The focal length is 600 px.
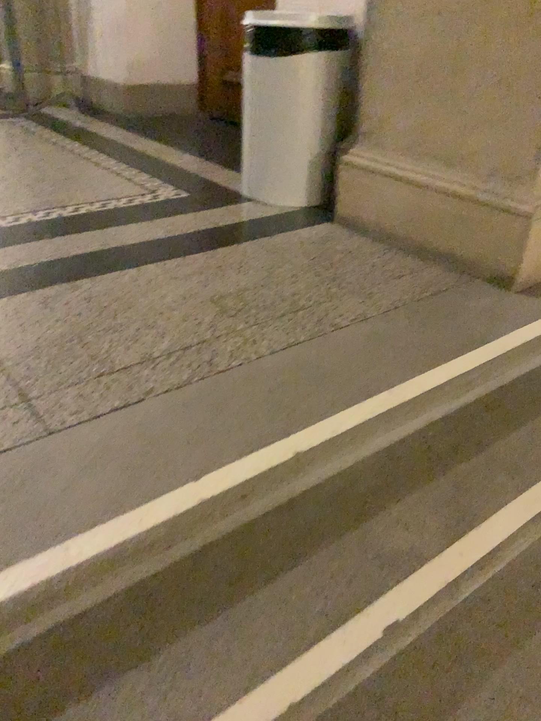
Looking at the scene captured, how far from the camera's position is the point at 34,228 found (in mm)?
2279

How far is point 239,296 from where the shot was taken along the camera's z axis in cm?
181

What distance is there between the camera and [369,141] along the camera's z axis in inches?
86.7

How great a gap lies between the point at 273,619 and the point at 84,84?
4.58m

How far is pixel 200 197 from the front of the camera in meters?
2.70

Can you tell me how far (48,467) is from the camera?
1131 millimetres

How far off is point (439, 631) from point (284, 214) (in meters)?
1.79

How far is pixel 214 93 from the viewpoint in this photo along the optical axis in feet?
14.2

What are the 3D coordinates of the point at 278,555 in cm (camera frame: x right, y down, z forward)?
(2, 40, 117)

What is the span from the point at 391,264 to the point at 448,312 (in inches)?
14.5

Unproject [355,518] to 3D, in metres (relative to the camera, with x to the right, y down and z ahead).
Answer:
(0.18, 0.35, 1.26)

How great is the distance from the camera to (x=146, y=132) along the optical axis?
154 inches

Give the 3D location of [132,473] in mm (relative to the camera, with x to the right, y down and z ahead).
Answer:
(-257, 227, 1122)

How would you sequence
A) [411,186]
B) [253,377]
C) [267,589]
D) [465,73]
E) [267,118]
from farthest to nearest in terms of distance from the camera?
[267,118]
[411,186]
[465,73]
[253,377]
[267,589]

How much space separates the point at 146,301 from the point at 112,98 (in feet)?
10.9

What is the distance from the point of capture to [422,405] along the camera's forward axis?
1431 millimetres

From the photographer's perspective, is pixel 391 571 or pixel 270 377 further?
pixel 270 377

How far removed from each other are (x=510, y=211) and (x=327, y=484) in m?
1.04

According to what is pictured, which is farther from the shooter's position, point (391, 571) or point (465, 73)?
point (465, 73)

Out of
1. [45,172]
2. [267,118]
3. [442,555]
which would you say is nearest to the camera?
[442,555]

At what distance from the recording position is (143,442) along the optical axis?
3.94ft

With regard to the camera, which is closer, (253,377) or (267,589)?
(267,589)

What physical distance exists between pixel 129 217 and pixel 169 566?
65.1 inches
